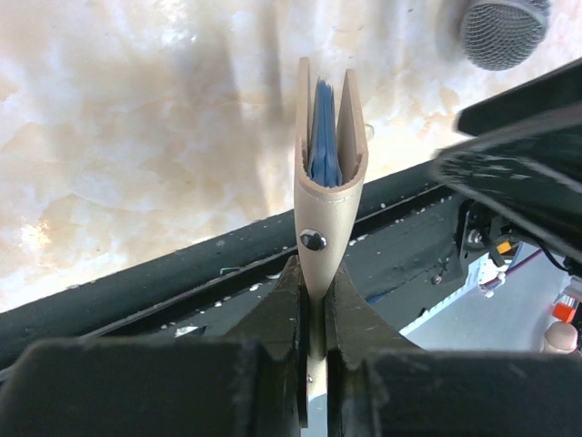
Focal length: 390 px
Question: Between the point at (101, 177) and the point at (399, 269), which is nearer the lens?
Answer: The point at (101, 177)

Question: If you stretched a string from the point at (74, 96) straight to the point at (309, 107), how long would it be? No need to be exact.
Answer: 9 centimeters

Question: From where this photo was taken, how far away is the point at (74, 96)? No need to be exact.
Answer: 15 centimeters

